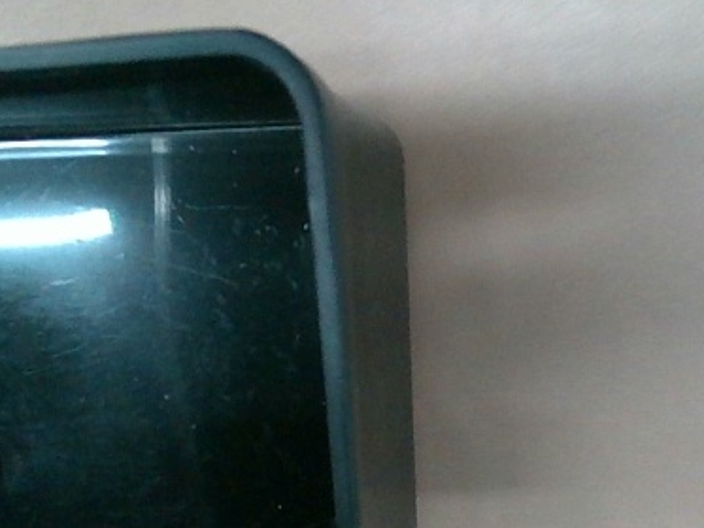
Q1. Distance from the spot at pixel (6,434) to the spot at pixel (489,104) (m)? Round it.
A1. 0.20

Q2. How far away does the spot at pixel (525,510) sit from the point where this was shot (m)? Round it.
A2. 0.24

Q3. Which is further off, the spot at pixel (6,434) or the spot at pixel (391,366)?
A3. spot at pixel (6,434)

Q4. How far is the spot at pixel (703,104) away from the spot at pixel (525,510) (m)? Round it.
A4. 0.14

